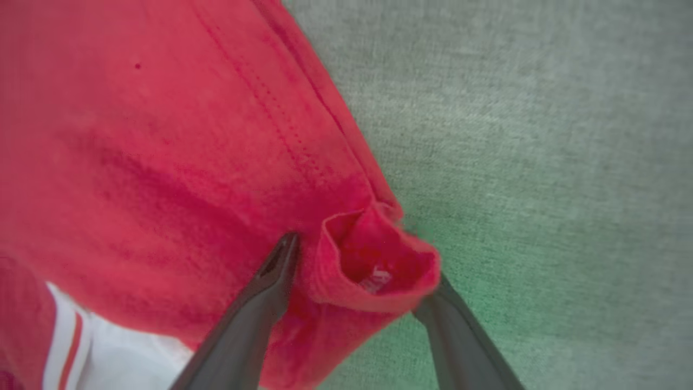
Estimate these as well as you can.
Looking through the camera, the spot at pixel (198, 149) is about 9.2cm away.
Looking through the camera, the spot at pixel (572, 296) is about 8.7cm away.
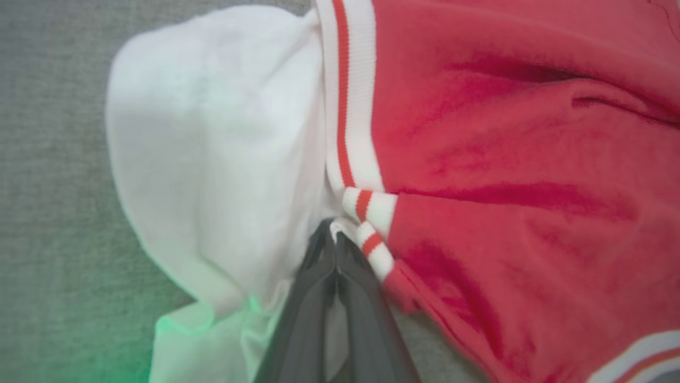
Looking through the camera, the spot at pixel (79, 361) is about 6.4cm away.
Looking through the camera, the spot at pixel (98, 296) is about 6.9cm away.
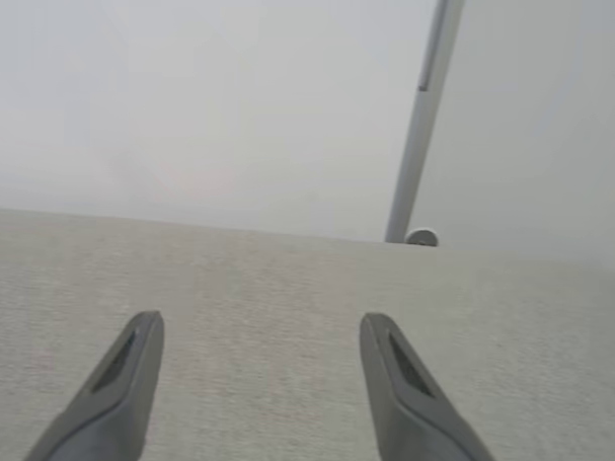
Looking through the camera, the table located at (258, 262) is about 37.6cm away.
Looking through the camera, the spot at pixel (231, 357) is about 27.6cm away.
